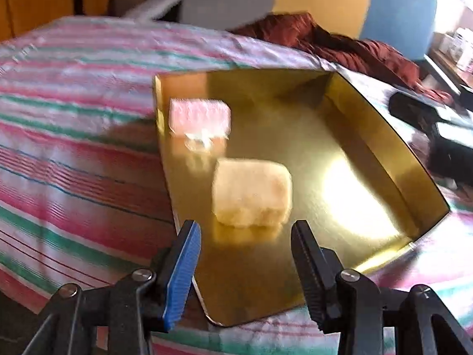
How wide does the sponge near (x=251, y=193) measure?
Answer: 6.7 cm.
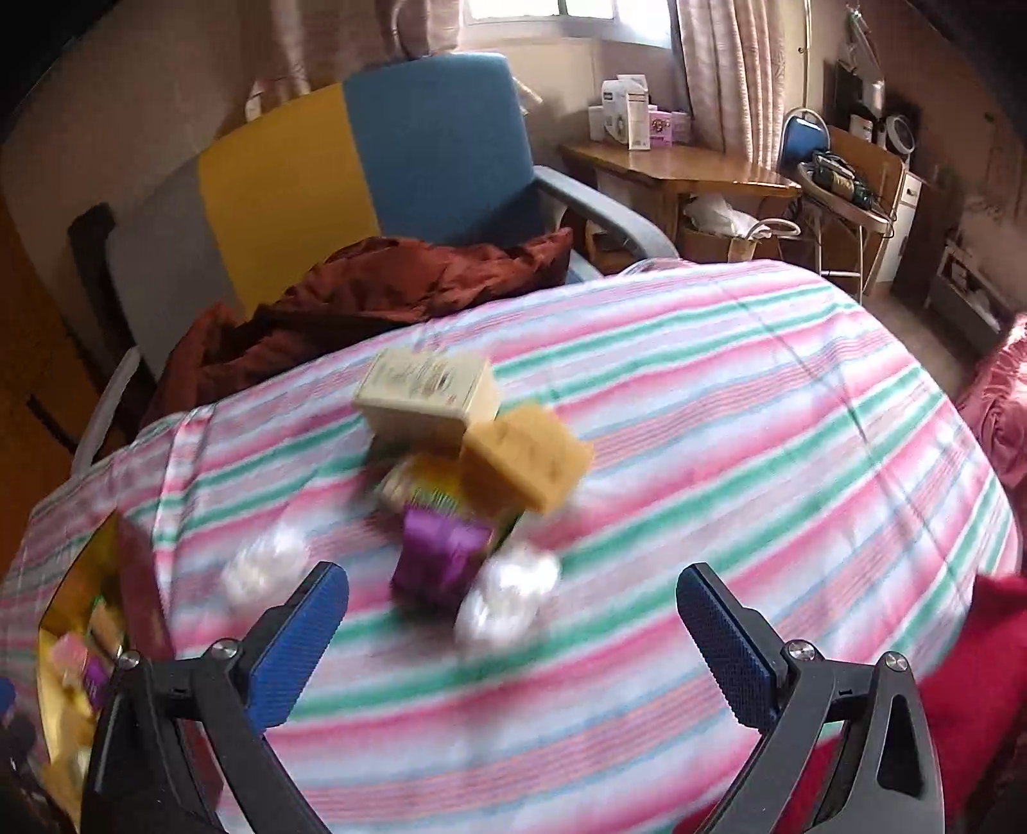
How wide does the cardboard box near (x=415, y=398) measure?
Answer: 6.7 cm.
